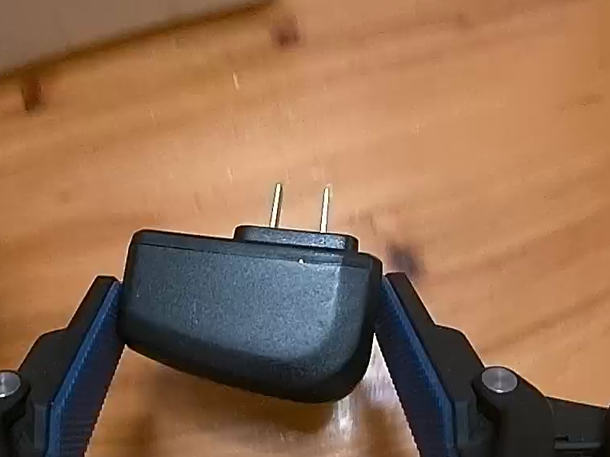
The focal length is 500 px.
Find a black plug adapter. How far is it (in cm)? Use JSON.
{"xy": [269, 310], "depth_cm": 10.1}
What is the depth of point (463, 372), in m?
0.078
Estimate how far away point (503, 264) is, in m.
0.164
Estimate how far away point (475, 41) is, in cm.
23.0
